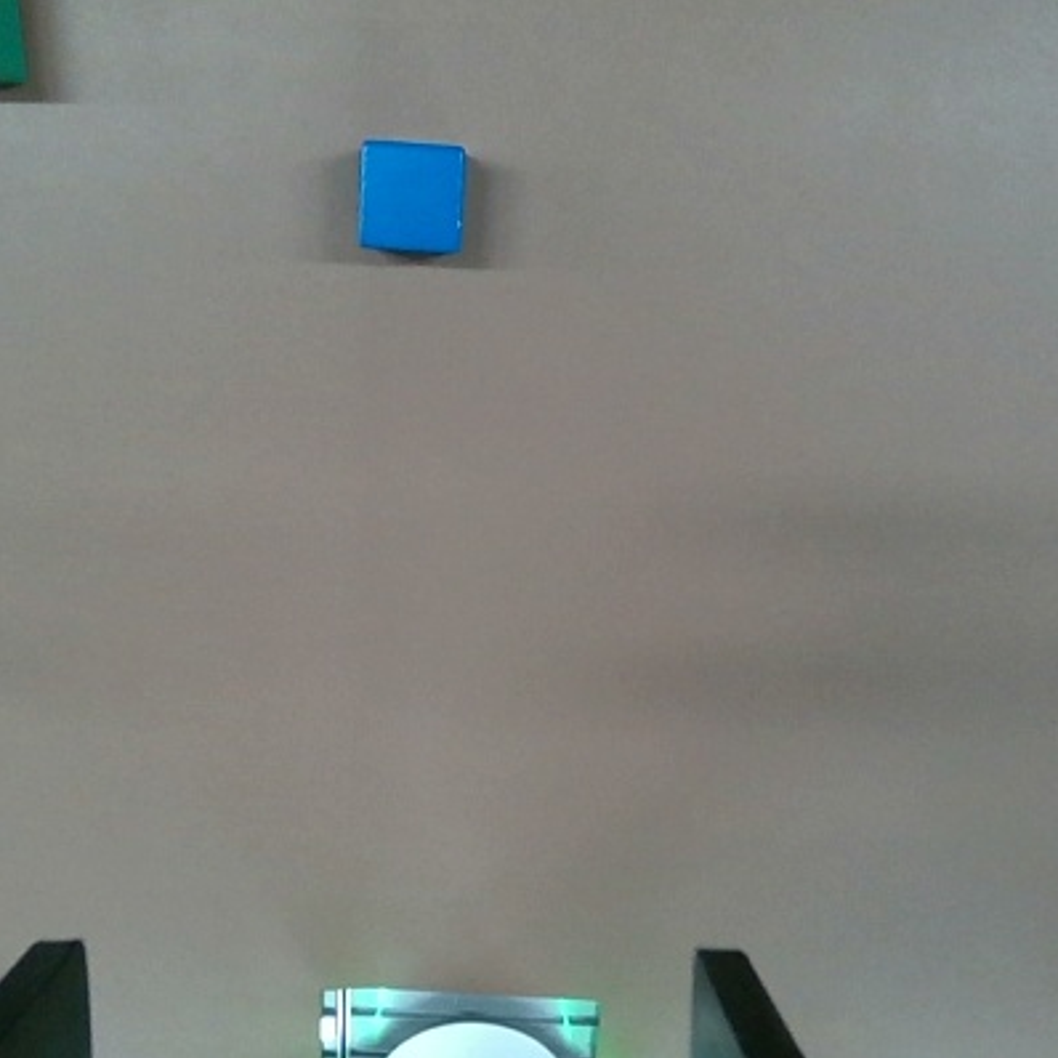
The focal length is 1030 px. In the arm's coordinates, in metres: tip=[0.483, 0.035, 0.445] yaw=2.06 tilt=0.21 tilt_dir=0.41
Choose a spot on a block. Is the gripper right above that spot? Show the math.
Block: at (413, 179)
Spot straight below the gripper: (454, 448)
Gap right in the picture ≈ -0.017 m
Gap up in the picture ≈ 0.141 m
Picture right, in the arm's axes = (cos(yaw), sin(yaw)) = (cos(2.06), sin(2.06)) = (-0.470, 0.883)
Picture up, in the arm's axes = (-sin(yaw), cos(yaw)) = (-0.883, -0.470)
Move = gap right * picture right + gap up * picture up = -0.017 * (-0.470, 0.883) + 0.141 * (-0.883, -0.470) = (-0.117, -0.081) m
Target = tip + move = (0.483, 0.035) + (-0.117, -0.081) = (0.366, -0.046) m
Length of the move = sqrt((-0.117)^2 + (-0.081)^2) = 0.142 m
Lined up (within 0.02 m)? 0.142 >= 0.02, so no
